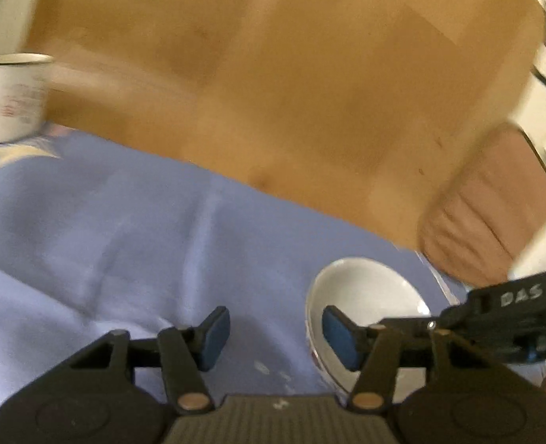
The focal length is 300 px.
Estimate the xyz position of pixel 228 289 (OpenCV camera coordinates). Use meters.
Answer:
(-0.028, 0.042, 0.180)

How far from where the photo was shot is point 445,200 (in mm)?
435

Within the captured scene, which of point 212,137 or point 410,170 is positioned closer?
point 212,137

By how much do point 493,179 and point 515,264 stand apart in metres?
0.304

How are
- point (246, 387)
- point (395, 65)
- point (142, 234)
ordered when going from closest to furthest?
point (246, 387) < point (142, 234) < point (395, 65)

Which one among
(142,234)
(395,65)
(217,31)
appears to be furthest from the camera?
(395,65)

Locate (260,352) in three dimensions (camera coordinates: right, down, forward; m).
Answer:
(-0.007, 0.071, 0.150)

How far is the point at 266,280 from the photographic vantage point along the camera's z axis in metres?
0.203

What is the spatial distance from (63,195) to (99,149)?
92mm

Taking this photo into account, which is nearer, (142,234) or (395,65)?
(142,234)

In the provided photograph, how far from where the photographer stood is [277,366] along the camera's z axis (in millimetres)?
147

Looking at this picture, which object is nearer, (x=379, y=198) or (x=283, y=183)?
(x=283, y=183)

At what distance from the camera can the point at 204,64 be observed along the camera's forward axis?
0.314 m

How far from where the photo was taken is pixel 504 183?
0.407 meters

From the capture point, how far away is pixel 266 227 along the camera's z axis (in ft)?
0.859

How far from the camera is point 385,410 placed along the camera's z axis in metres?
0.050

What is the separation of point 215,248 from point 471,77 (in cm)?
41.9

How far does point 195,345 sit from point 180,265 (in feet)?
0.299

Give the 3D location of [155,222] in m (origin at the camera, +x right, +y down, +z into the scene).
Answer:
(-0.085, -0.001, 0.203)

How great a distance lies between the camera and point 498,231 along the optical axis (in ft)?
1.523

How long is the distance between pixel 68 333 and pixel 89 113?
0.955 feet

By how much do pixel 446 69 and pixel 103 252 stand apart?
44.5cm

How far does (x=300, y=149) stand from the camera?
1.242 ft
